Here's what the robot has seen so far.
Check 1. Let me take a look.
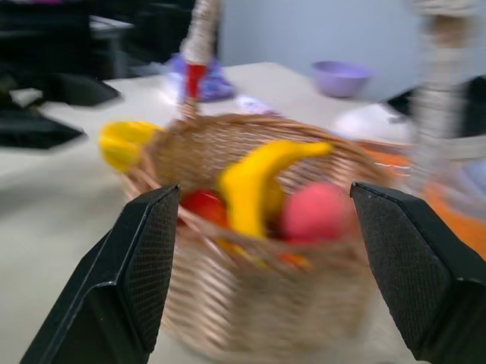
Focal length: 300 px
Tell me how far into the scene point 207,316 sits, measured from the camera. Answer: I'd say 180 mm.
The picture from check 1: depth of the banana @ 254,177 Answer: It's 242 mm away.
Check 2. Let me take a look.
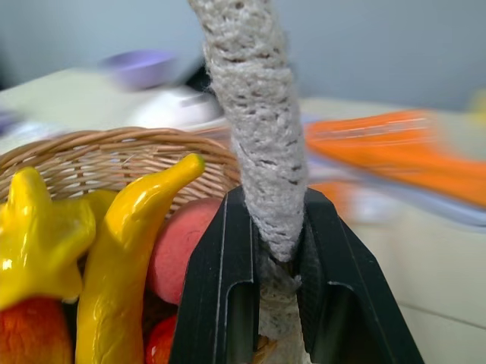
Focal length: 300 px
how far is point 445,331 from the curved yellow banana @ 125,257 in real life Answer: About 210 mm.
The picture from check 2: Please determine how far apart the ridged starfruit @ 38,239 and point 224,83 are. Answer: The distance is about 109 mm.
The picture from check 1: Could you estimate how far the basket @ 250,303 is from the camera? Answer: The camera is 169 mm from the basket @ 250,303.
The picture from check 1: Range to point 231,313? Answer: Close to 174 mm.
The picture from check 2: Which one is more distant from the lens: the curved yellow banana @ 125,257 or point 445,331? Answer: Farther: point 445,331
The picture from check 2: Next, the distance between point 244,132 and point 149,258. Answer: Around 121 mm.
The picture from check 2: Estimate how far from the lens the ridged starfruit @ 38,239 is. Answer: 122 mm from the camera.
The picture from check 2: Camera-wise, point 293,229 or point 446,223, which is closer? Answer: Should be point 293,229.
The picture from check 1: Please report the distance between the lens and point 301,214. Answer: The depth is 248 mm.
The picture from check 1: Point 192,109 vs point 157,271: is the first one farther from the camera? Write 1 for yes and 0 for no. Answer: 1
